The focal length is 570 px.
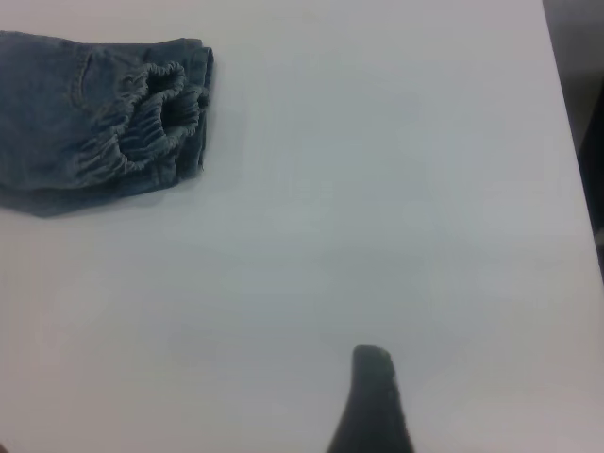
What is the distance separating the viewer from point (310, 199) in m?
0.52

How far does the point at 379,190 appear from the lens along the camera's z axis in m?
0.52

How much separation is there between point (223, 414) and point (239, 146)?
0.829 feet

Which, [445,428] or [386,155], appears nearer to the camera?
[445,428]

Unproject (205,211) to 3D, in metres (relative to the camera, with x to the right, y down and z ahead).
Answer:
(-0.083, -0.018, 0.521)

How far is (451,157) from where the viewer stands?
20.88 inches

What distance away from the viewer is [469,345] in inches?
17.27

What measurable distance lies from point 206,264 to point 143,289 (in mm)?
55

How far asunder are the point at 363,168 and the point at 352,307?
0.14 metres

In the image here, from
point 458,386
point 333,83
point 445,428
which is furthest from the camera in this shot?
point 333,83

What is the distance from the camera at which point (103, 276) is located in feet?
1.61

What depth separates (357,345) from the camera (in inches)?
17.42

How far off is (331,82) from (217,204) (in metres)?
0.18

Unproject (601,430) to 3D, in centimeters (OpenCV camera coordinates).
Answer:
(21.1, 13.8, 39.9)

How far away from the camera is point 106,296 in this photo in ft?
1.58

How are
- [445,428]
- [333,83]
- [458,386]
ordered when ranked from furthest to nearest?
[333,83] → [458,386] → [445,428]

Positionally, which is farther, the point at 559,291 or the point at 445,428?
the point at 559,291

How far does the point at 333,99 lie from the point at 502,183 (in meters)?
0.18

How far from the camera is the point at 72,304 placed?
1.580 feet

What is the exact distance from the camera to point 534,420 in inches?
16.02

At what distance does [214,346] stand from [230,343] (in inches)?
0.51

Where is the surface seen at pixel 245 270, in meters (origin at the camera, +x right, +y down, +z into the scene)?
(-0.043, 0.033, 0.486)
